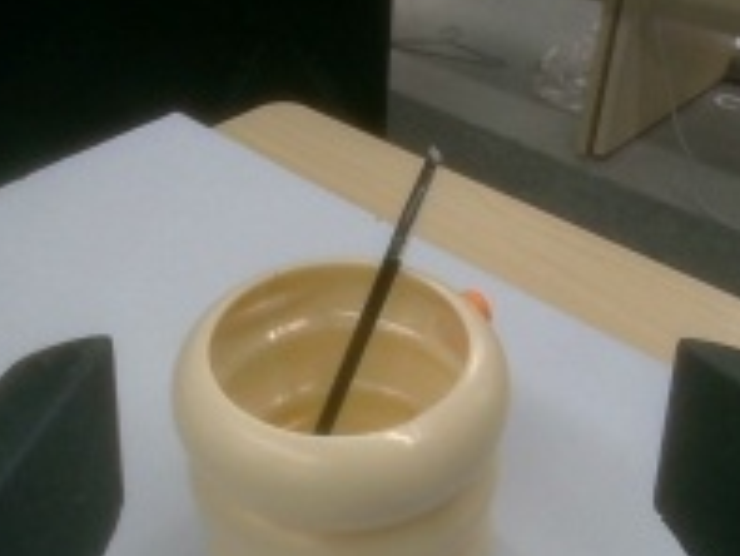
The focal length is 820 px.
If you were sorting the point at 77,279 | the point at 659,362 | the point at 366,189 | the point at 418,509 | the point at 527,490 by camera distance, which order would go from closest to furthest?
the point at 418,509, the point at 527,490, the point at 659,362, the point at 77,279, the point at 366,189

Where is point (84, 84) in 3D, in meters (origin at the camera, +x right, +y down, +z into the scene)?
(-0.433, -0.292, 1.225)

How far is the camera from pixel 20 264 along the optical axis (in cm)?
43.8

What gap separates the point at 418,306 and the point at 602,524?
0.118 meters

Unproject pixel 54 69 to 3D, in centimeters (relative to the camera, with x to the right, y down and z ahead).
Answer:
(-45.8, -30.1, 117.0)

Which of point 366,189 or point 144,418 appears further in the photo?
point 366,189

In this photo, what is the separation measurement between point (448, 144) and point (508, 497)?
172.6cm

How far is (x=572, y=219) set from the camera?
1747 millimetres

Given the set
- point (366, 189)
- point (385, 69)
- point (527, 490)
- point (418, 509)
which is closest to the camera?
point (418, 509)

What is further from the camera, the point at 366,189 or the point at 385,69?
the point at 385,69

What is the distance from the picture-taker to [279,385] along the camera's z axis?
0.288 m

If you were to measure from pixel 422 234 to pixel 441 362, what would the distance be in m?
0.239

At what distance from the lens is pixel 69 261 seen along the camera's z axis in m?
0.441

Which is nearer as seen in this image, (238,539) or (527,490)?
(238,539)

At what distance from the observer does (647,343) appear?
16.68 inches

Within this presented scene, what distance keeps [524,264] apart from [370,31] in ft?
3.532

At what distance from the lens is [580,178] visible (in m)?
1.879

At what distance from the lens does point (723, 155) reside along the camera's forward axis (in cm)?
195.7

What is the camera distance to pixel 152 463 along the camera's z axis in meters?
0.329

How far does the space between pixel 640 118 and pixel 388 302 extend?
1858 mm

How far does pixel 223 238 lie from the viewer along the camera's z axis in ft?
1.511

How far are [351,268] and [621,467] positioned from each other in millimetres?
148

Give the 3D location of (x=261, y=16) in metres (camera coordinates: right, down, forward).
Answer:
(-0.198, -0.466, 1.484)
